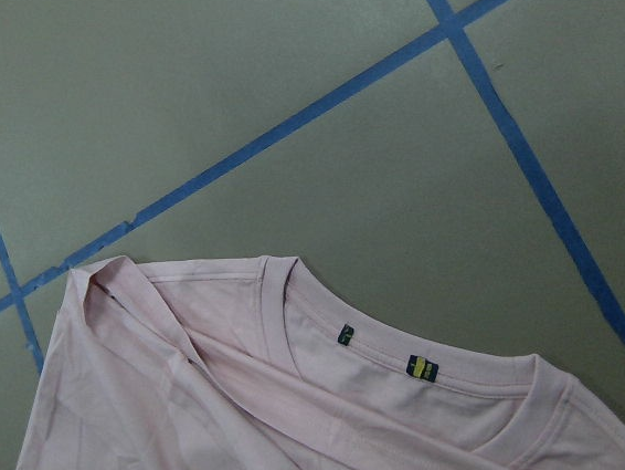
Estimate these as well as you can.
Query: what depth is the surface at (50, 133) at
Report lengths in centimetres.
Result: About 41.5cm.
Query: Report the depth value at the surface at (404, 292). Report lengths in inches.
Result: About 12.5in.
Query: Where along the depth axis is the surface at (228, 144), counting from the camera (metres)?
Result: About 0.361m.
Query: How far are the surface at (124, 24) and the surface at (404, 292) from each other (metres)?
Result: About 0.294m.
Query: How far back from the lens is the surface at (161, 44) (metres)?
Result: About 0.381m.
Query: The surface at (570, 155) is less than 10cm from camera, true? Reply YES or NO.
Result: NO.
